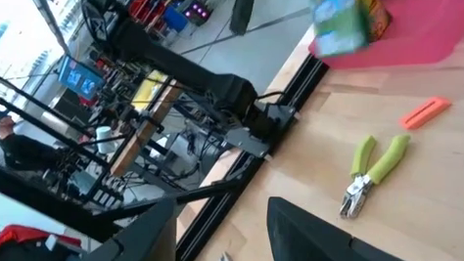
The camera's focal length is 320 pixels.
In a left-right flipped copy of this image, is the gripper to the right or left of the orange eraser?

Right.

With x increasing rightward, is the step dx from the orange eraser to the image centre positive?

No.

